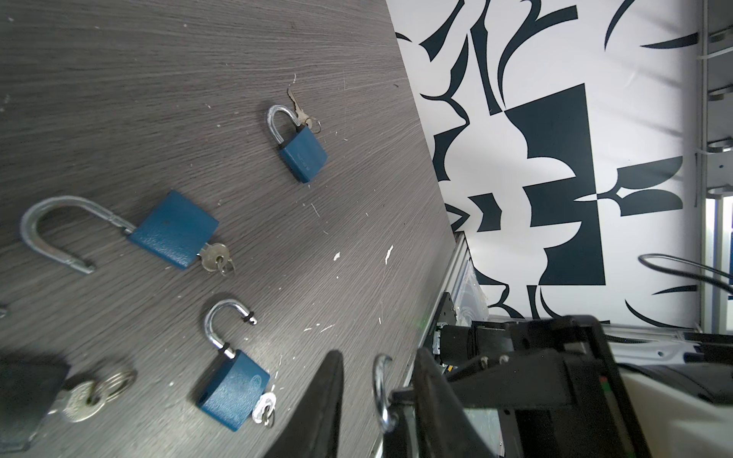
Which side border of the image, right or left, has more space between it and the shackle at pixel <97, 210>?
right
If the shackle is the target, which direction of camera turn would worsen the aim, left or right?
right
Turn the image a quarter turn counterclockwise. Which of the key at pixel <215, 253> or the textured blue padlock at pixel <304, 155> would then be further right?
the key
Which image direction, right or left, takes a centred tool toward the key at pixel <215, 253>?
left
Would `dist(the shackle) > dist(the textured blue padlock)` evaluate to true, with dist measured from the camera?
no
